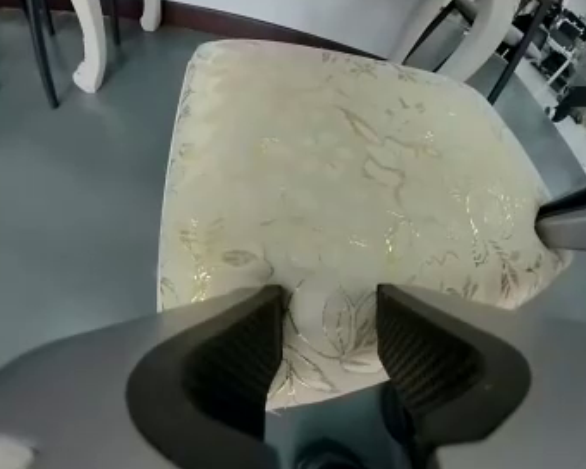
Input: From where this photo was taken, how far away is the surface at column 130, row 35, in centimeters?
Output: 68.2cm.
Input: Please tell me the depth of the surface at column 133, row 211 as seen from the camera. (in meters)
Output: 0.522m.
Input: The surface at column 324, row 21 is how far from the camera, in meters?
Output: 0.717m.
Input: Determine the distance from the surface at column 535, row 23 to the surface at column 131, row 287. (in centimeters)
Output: 134.0cm.
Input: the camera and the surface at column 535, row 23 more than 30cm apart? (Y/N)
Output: Y.
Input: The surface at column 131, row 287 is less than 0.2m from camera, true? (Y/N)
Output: N.
